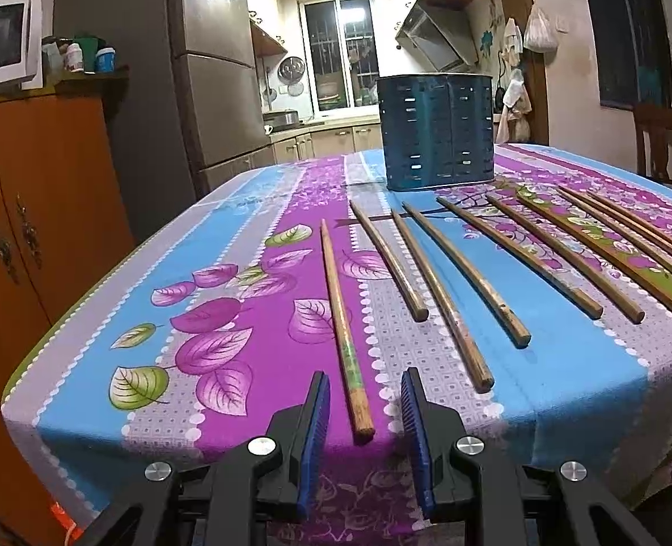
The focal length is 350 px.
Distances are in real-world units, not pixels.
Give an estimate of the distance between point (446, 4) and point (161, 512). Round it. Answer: The 3D distance between point (446, 4) and point (161, 512) comes to 276 cm.
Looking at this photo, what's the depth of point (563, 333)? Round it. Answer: Measured from the camera, point (563, 333) is 14 cm away.
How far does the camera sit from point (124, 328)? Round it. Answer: The distance between the lens and point (124, 328) is 21 cm.
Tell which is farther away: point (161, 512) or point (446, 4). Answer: Of point (161, 512) and point (446, 4), the one sitting further away is point (446, 4).
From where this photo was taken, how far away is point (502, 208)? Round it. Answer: Looking through the camera, point (502, 208) is about 30 cm away.
